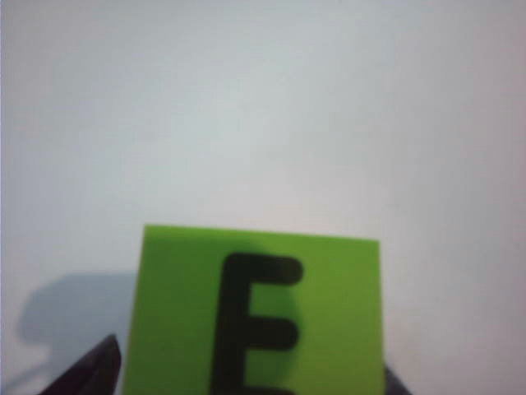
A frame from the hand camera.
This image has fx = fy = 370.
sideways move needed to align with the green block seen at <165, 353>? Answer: left by 1 centimeter
